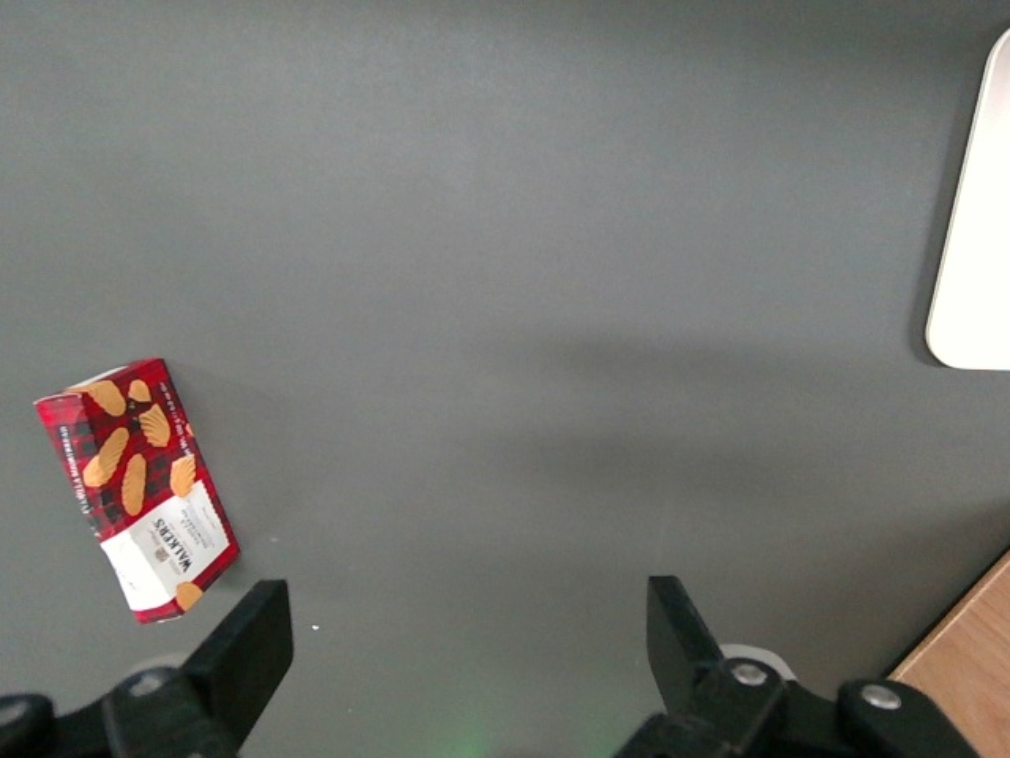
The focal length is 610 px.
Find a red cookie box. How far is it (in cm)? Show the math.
Position in the image: (136, 487)
Endpoints: (96, 377), (192, 604)
Span in the image = sqrt((192 - 96)^2 + (604 - 377)^2) = 246 px
Physical span: about 21.5 cm
Distance from the camera = focal length * physical span / span in the image = 610 * 21.5 / 246 = 53.3 cm
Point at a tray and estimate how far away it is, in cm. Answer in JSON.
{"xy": [977, 221], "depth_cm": 48.2}
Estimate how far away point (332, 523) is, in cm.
60.6
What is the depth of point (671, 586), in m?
0.139
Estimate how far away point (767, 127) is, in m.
0.477
